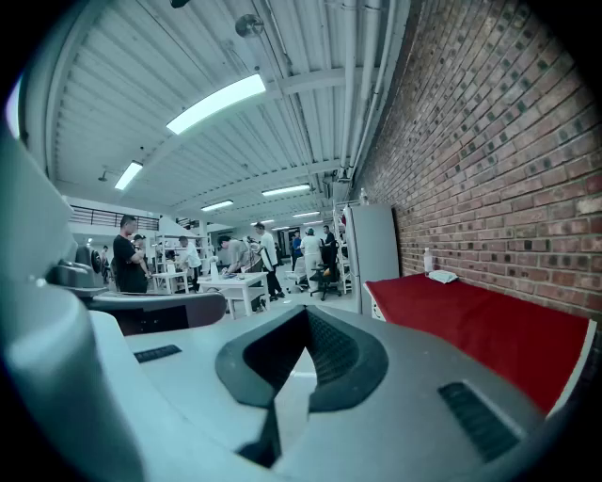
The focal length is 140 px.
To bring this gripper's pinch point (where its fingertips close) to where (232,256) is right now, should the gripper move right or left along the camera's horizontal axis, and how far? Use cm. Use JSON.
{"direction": "left", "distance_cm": 118.7}

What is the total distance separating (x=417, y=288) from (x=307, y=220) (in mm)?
3930

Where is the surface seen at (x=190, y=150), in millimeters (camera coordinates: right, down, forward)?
(-2056, -1594, 1829)

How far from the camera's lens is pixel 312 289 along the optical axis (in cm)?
307.9

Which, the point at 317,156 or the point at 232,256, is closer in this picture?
the point at 232,256

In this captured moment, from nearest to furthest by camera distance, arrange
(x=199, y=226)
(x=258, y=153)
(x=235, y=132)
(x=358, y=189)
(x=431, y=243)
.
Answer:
(x=431, y=243) < (x=235, y=132) < (x=258, y=153) < (x=358, y=189) < (x=199, y=226)

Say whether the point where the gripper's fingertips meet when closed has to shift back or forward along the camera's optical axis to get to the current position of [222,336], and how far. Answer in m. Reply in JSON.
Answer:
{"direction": "back", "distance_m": 0.051}

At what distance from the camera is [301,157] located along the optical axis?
285.2 centimetres

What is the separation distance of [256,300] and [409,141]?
112.83 inches

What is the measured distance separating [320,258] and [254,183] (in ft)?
8.266

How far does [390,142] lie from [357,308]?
204.2cm

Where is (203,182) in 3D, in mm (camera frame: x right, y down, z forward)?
(-2602, -1464, 2964)

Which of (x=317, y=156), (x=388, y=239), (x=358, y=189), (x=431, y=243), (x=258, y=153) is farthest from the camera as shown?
(x=358, y=189)

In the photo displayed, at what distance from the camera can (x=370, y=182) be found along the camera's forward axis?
7.740 feet

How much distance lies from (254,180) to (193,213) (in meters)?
2.732

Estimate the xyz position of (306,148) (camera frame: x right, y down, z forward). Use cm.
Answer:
(-0.2, -180.0, 248.2)

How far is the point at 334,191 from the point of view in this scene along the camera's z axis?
13.449ft

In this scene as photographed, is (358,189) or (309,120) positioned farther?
(358,189)

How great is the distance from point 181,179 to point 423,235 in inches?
178.53

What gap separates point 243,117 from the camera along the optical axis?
1.531m

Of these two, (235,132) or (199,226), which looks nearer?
(235,132)

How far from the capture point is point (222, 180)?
3.130 meters

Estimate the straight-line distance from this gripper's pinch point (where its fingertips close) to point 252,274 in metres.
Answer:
1.973

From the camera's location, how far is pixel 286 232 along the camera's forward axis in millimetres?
4404

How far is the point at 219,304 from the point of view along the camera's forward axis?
0.116 meters

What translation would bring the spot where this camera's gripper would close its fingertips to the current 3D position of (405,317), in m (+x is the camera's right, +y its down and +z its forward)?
(0.434, 0.282, 0.379)

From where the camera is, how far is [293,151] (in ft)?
8.452
